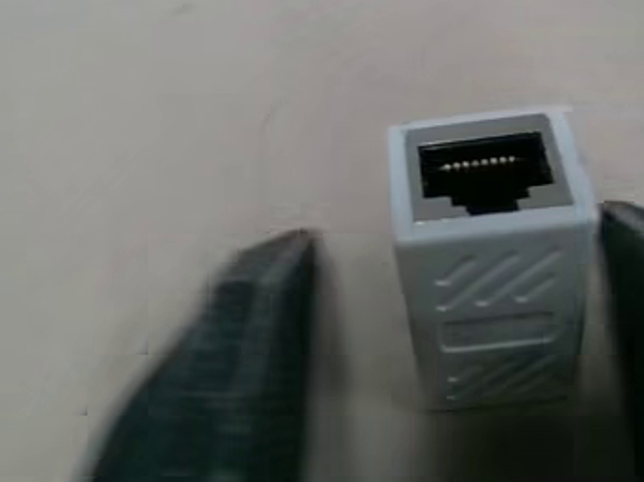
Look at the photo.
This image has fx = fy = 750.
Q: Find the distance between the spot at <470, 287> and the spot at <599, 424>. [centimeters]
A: 2.6 centimeters
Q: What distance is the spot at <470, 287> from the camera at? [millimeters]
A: 86 millimeters
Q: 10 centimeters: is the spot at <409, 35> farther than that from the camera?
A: yes
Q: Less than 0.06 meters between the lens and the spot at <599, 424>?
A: no
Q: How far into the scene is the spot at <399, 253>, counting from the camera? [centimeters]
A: 8.3 centimeters
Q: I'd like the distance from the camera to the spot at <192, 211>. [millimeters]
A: 123 millimeters
